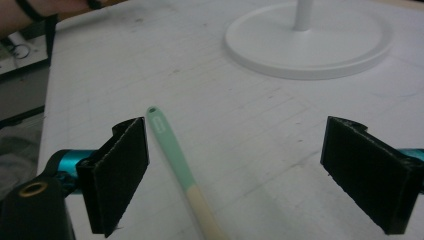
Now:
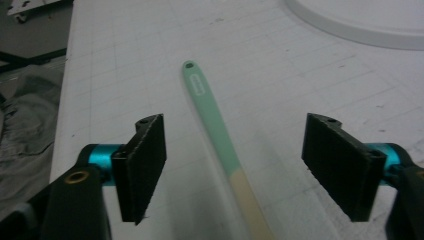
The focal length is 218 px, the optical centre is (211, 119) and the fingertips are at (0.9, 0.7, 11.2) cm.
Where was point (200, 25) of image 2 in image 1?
[161, 77]
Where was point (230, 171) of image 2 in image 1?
[187, 188]
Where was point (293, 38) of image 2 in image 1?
[234, 79]
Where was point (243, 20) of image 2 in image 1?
[195, 69]
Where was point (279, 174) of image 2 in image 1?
[226, 184]
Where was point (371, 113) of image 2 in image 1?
[292, 129]
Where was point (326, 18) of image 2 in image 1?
[256, 62]
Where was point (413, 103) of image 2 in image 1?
[320, 118]
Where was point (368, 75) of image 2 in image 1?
[289, 101]
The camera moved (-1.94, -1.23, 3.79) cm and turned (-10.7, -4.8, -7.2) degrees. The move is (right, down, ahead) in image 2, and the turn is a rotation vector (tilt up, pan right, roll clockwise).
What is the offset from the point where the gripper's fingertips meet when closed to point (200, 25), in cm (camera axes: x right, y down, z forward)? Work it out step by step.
Match in image 1: (161, 77)
Lens distortion: small
Without the rotation = (161, 77) rotated by (10.7, 4.8, 7.2) degrees = (186, 29)
Parallax in x = 186 - 200 = -14 px
Pixels from centre = 186 - 211 = -25 px
Depth = (focal length × move right - pixels from centre × move ahead) / parallax = (218 × (-1.94) - (-25) × 3.79) / (-14) = (-422.92 - (-94.75)) / (-14) = -328.17 / (-14) = 23.4 cm
Right of the camera = (x - centre x) × depth / focal length = (200 - 211) × 23.4 / 218 = -1.2 cm
Down from the camera = (y - centre y) × depth / focal length = (25 - 119) × 23.4 / 218 = -10.1 cm
Offset = (right, down, depth) - fingertips = (-1.2, -10.1, 23.4) - (0.9, 0.7, 11.2) = (-2.1, -10.8, 12.2) cm
Is that point where the fingertips would close? no
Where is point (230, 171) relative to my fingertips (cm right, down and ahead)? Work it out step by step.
Match in image 1: (187, 188)
Lens distortion: small
Without the rotation = (187, 188) rotated by (10.7, 4.8, 7.2) degrees = (200, 143)
Parallax in x = 200 - 230 = -30 px
Pixels from centre = 200 - 211 = -11 px
Depth = (focal length × move right - pixels from centre × move ahead) / parallax = (218 × (-1.94) - (-11) × 3.79) / (-30) = (-422.92 - (-41.69)) / (-30) = -381.23 / (-30) = 12.7 cm
Right of the camera = (x - centre x) × depth / focal length = (230 - 211) × 12.7 / 218 = 1.1 cm
Down from the camera = (y - centre y) × depth / focal length = (171 - 119) × 12.7 / 218 = 3.0 cm
Offset = (right, down, depth) - fingertips = (1.1, 3.0, 12.7) - (0.9, 0.7, 11.2) = (0.2, 2.3, 1.5) cm
Is that point where the fingertips would close? no
